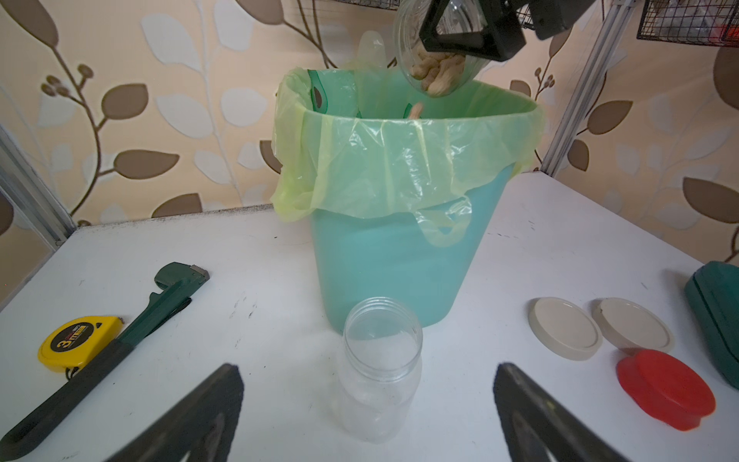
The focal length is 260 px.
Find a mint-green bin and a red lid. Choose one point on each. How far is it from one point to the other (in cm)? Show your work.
Mint-green bin: pixel (396, 185), depth ≈ 16.8 cm
Red lid: pixel (666, 387), depth ≈ 27.2 cm
Offset in the image plane ≈ 35.0 cm
Depth offset = 27.2 - 16.8 = 10.4 cm
Distance = √(offset in the image plane² + depth offset²) = √(35.0² + 10.4²) = 36.5 cm
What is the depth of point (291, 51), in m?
0.454
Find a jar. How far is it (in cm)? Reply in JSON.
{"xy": [378, 366], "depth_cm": 18.6}
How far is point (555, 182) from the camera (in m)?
0.706
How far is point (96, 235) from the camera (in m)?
0.463
